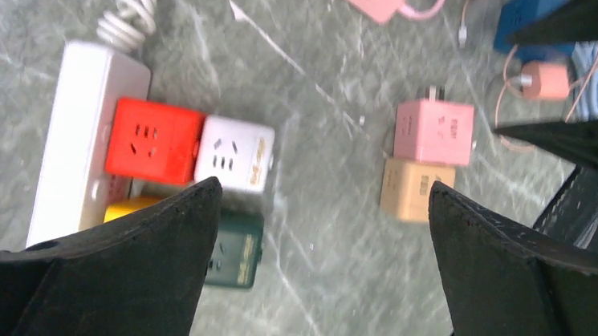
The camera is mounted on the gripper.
Question: With x increasing rightward in the image, would sorting the list [the white cube at x=234, y=154, the white power strip] by ascending x leave it unchanged?
(A) yes
(B) no
Answer: (B) no

Question: If you traced a finger across the picture starting from its right side, would it hit the white cube at x=234, y=154 after the white power strip?
(A) yes
(B) no
Answer: (B) no

